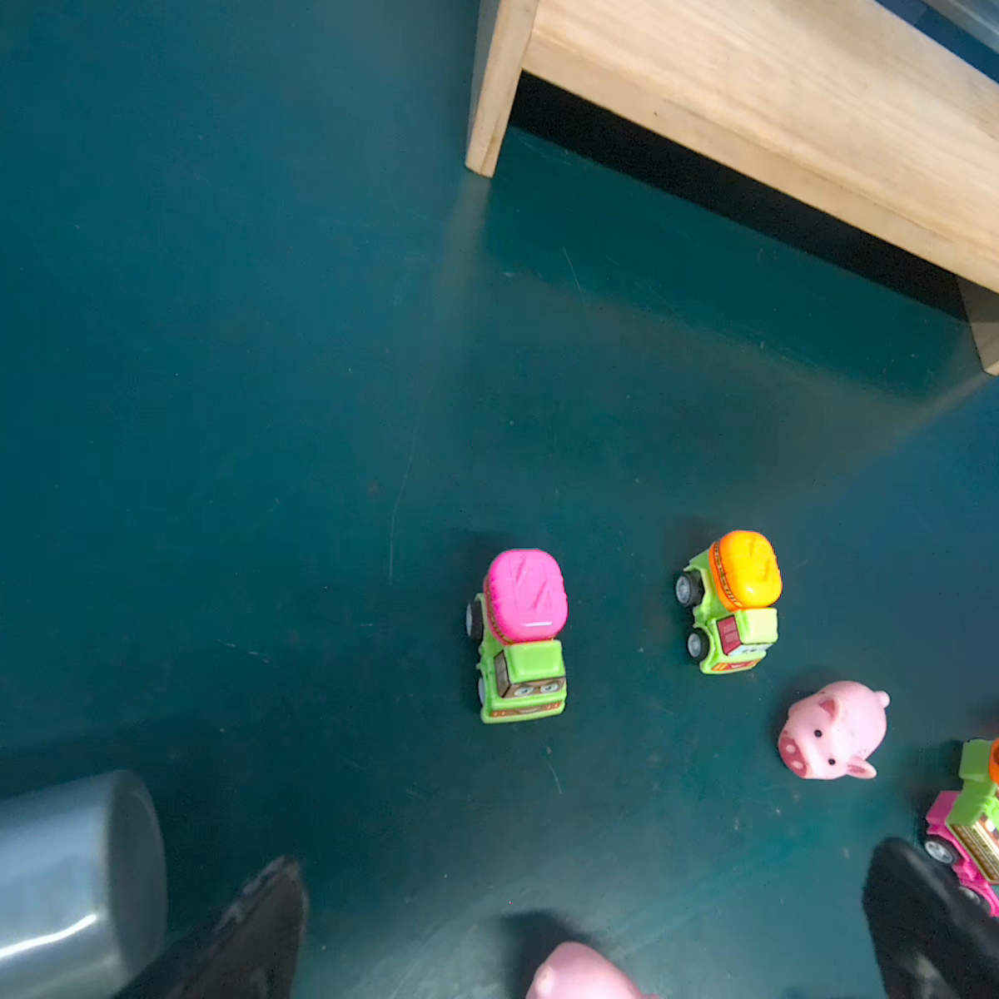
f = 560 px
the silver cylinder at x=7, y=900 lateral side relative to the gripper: left
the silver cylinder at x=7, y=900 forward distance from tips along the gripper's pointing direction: 0.9 centimeters
